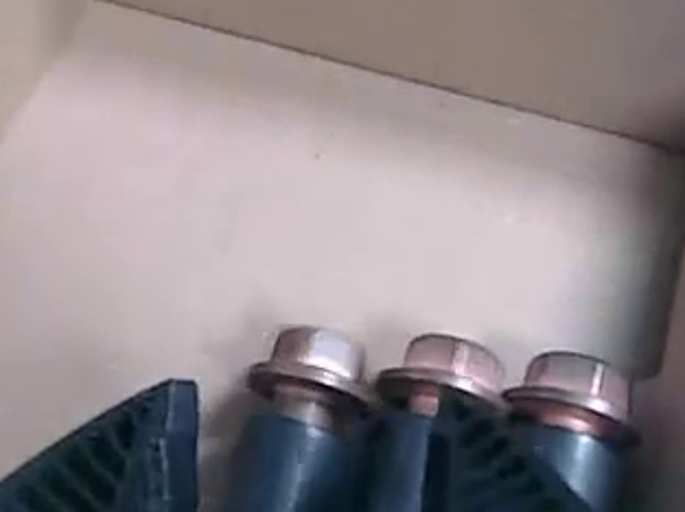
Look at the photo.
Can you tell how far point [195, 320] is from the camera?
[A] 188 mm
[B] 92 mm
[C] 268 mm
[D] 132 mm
A
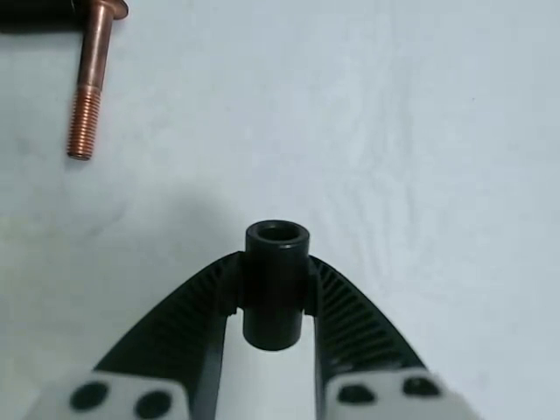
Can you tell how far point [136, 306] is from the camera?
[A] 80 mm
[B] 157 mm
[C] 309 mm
B
